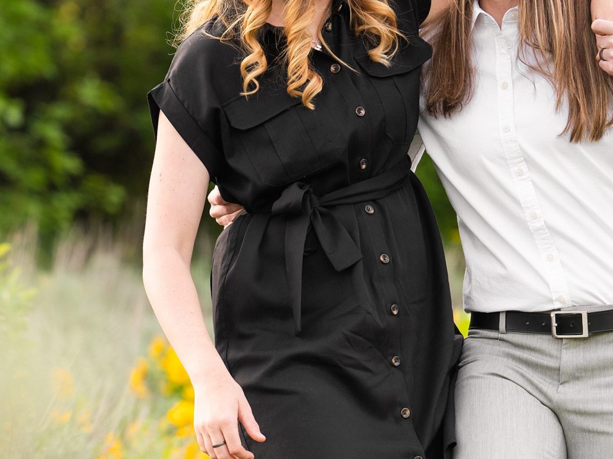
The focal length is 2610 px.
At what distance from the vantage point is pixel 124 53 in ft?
90.4

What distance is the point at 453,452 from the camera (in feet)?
18.8

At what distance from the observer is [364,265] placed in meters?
5.58

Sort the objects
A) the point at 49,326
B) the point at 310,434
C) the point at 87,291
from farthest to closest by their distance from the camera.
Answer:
the point at 87,291 → the point at 49,326 → the point at 310,434

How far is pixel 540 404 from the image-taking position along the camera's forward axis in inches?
221

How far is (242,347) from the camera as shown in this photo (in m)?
5.59

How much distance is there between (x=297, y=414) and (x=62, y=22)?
810 inches

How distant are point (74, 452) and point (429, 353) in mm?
3471

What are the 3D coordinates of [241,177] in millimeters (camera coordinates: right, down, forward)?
(-141, -113, 5622)

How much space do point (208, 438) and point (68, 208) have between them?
20.2 meters

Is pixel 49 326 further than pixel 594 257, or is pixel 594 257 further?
pixel 49 326

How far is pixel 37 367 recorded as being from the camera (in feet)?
33.1

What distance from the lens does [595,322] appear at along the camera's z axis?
556cm

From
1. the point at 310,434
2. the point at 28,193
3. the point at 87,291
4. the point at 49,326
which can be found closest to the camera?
the point at 310,434

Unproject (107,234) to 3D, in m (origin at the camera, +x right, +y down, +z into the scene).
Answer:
(-1.86, 0.05, 24.43)

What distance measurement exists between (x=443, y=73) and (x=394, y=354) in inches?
27.9

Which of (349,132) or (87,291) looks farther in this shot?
(87,291)

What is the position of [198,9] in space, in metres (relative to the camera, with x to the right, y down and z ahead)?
(-0.24, -0.49, 5.85)

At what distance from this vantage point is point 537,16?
574 cm

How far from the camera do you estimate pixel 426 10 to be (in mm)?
6191

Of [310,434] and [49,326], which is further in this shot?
[49,326]

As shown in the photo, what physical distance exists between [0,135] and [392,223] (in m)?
19.1

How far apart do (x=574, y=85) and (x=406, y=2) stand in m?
0.64
